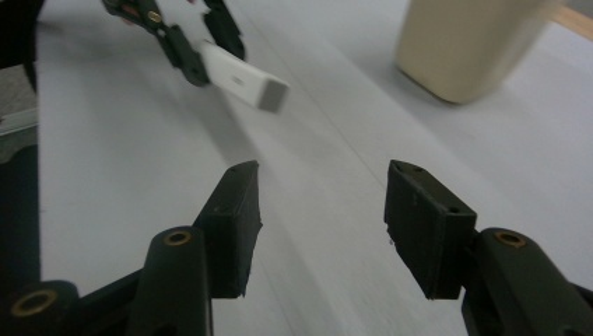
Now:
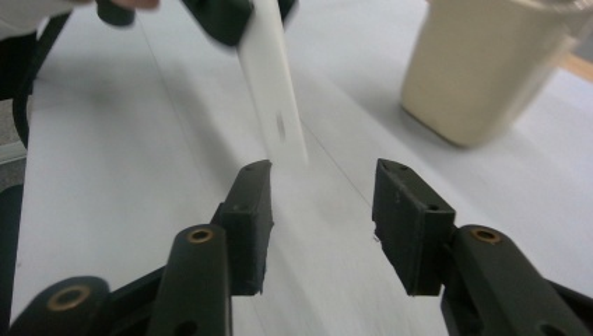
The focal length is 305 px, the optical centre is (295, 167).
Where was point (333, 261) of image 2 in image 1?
[329, 209]
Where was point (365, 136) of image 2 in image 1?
[360, 95]
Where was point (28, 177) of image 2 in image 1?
[42, 140]
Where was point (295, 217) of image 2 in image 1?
[294, 172]
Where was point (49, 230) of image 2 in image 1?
[68, 187]
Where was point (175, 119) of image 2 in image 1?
[176, 82]
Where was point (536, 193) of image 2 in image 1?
[520, 147]
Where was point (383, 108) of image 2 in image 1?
[378, 67]
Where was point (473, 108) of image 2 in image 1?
[464, 65]
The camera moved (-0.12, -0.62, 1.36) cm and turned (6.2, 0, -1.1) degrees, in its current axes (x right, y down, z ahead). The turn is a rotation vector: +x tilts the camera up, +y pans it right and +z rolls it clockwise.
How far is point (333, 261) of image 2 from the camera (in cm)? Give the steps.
Same point in image 1: (329, 209)
Lens distortion: small
Corrected for the turn = (329, 209) rotated by (-6.2, 0, 1.1) degrees = (329, 244)
Shift in y = 244 - 261 = -17 px
Pixels from centre = 244 - 167 = 77 px
Depth = (focal length * move down - pixels from centre * move ahead) / shift = (305 * (-0.62) - 77 * 1.36) / (-17) = (-189.1 - 104.72) / (-17) = -293.82 / (-17) = 17.3 cm
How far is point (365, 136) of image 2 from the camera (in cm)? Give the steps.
Same point in image 1: (360, 95)
Lens distortion: small
Corrected for the turn = (360, 95) rotated by (-6.2, 0, 1.1) degrees = (360, 130)
Shift in y = 130 - 136 = -6 px, too small to triangulate
Depth by eye ≈ 24.6 cm
